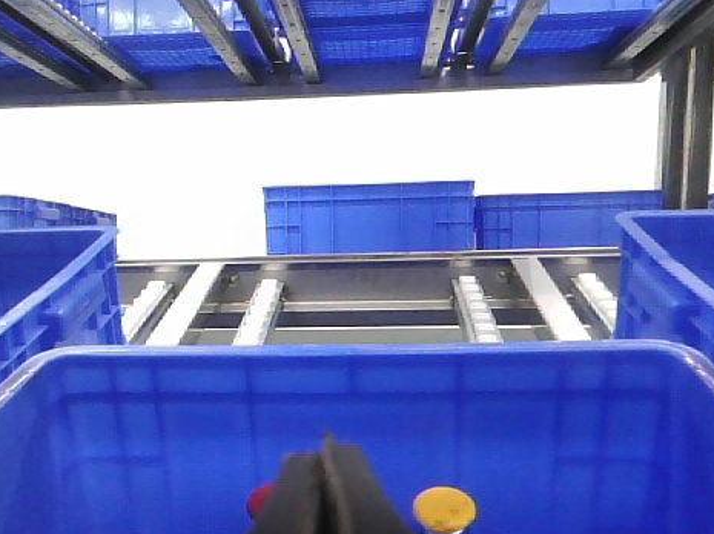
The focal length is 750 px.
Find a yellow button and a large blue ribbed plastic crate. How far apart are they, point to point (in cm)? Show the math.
Yellow button: at (444, 508), depth ≈ 47.0 cm
Large blue ribbed plastic crate: at (72, 516), depth ≈ 53.4 cm
Difference across the image ≈ 25.1 cm
Depth difference = 53.4 − 47.0 = 6.4 cm
Straight-line distance = √(difference across the image² + depth difference²) = √(25.1² + 6.4²) = 25.9 cm
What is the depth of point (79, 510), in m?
0.538
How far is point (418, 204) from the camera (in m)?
1.526
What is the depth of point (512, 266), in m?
1.159
